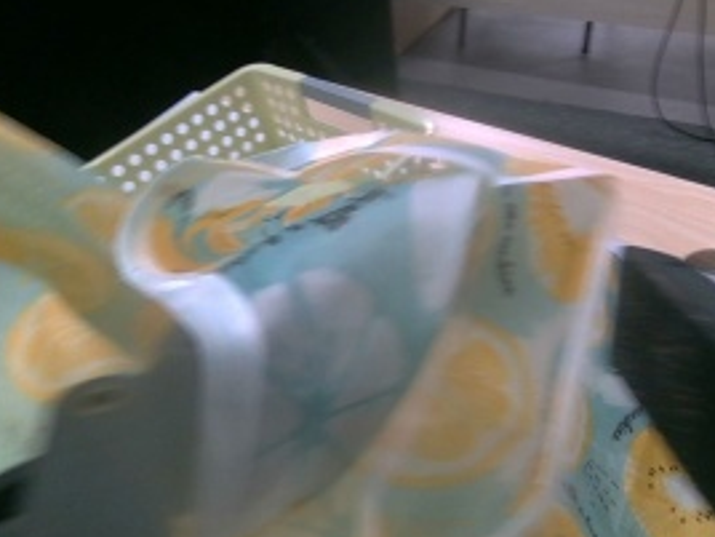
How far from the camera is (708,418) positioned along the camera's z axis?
0.232 feet

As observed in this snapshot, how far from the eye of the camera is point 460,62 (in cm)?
181.2

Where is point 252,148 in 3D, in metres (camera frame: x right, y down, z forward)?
(-0.093, -0.108, 0.524)

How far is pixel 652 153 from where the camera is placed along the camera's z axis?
1349 millimetres

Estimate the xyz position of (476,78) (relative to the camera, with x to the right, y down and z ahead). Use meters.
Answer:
(0.368, -0.584, 1.742)

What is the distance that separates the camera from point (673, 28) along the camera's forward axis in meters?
1.287

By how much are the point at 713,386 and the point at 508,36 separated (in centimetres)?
200.1

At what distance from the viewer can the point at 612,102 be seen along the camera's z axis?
150.7cm

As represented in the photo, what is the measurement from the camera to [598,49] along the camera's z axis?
1.680 metres

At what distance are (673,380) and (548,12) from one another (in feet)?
5.237

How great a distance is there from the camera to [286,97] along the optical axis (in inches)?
18.88

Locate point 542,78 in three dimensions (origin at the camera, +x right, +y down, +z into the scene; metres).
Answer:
(0.550, -0.561, 1.659)

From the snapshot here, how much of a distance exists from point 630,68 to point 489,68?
1.356ft

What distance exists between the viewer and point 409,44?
1961 mm

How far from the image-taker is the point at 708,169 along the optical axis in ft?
4.162
